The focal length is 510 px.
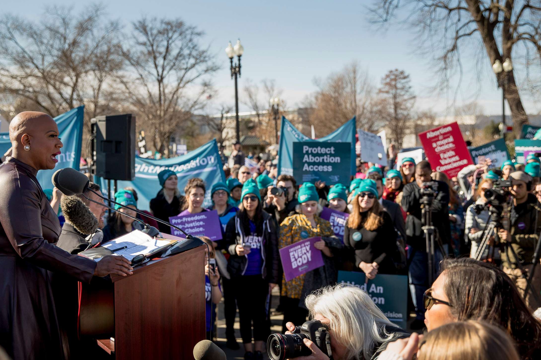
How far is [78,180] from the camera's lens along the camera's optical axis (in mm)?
2511

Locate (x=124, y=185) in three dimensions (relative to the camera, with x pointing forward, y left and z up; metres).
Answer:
(10.15, 2.96, -0.11)

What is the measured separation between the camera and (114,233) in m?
5.52

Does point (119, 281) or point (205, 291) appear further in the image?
point (205, 291)

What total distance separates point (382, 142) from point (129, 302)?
38.3 ft

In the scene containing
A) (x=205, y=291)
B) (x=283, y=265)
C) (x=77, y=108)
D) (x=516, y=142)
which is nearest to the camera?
(x=205, y=291)

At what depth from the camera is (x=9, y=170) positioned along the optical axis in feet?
7.97

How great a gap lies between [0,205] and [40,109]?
89.7 ft

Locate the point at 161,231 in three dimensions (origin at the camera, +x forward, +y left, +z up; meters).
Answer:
(6.60, 1.43, -0.67)

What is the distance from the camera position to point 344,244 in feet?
20.0

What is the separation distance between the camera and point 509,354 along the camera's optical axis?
157 cm

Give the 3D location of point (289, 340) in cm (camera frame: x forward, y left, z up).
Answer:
(241, -9, -77)

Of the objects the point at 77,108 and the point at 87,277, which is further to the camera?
the point at 77,108

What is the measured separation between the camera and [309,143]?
9.44 meters

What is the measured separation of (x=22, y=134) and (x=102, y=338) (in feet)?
3.66

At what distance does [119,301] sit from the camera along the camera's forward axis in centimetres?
232

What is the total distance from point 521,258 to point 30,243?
5.53m

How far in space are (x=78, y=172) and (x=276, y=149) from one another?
28.4 metres

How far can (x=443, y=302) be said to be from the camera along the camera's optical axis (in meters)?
2.41

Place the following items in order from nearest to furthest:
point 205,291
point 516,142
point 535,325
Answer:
1. point 535,325
2. point 205,291
3. point 516,142

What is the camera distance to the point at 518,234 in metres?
6.06

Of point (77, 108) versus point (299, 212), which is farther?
point (77, 108)

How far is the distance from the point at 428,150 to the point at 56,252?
970 cm
